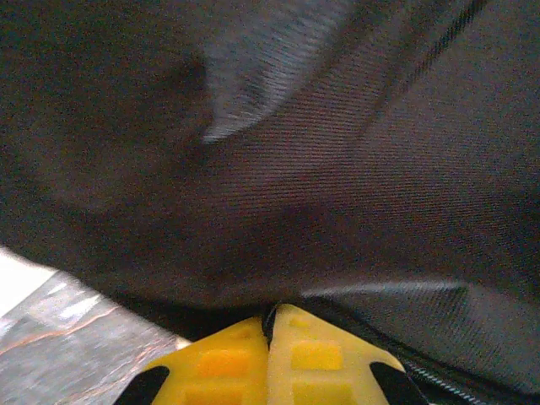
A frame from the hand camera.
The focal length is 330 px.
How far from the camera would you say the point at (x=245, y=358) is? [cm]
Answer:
6.9 cm
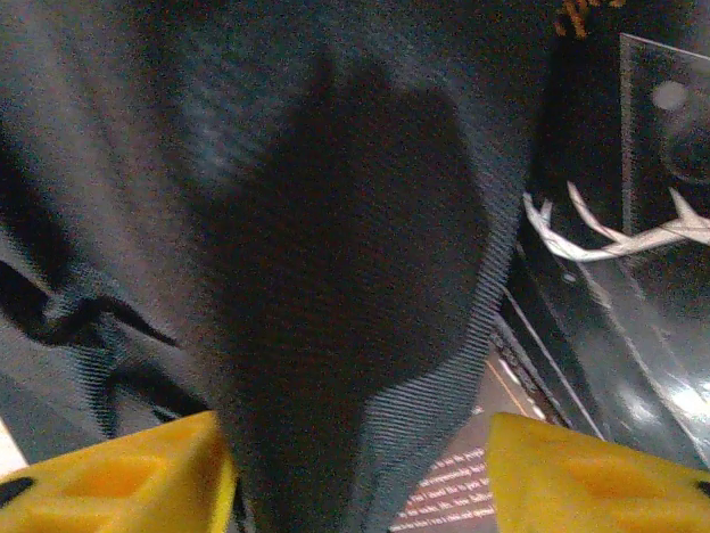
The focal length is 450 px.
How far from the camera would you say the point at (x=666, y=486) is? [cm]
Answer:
6.2 cm
